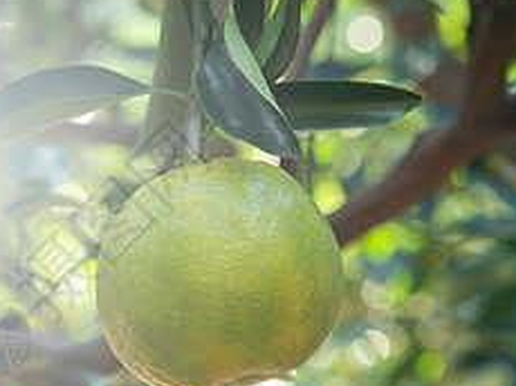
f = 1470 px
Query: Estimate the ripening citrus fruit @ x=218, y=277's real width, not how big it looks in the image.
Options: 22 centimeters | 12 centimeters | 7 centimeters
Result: 7 centimeters
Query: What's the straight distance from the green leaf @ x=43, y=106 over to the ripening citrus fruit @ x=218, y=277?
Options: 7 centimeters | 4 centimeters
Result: 7 centimeters
